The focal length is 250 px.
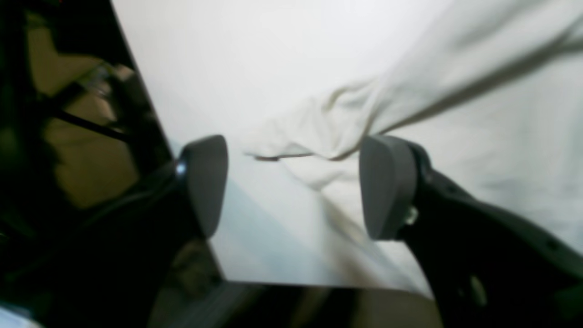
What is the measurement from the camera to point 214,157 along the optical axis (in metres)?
0.098

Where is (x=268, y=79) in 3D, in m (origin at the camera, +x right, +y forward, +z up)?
(-0.025, 0.215, 0.076)

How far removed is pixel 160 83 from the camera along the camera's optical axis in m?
0.283

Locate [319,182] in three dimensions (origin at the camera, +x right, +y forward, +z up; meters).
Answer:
(0.021, 0.223, -0.015)

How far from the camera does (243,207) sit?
0.898 feet

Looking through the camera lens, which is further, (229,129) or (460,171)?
(229,129)

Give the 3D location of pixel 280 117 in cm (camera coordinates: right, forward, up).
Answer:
(-1.4, 21.9, 4.4)

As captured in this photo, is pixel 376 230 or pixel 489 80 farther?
pixel 489 80

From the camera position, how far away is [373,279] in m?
0.226

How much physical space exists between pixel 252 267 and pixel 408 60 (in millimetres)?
265

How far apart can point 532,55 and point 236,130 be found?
224mm

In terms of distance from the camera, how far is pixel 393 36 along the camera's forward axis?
16.4cm

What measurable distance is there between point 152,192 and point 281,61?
0.166 m

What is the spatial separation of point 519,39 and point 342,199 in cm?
15.3

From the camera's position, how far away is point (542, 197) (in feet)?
0.497

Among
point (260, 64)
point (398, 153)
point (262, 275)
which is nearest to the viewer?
point (398, 153)

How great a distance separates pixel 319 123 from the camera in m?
0.205

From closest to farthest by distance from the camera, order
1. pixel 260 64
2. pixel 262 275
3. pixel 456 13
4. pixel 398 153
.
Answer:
pixel 398 153
pixel 456 13
pixel 260 64
pixel 262 275

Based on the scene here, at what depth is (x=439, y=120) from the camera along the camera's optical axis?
0.546 ft

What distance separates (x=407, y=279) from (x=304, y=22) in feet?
0.739

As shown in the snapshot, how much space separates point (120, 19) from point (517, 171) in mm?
412

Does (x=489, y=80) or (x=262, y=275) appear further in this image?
(x=262, y=275)

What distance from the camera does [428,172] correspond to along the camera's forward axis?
7.5 centimetres
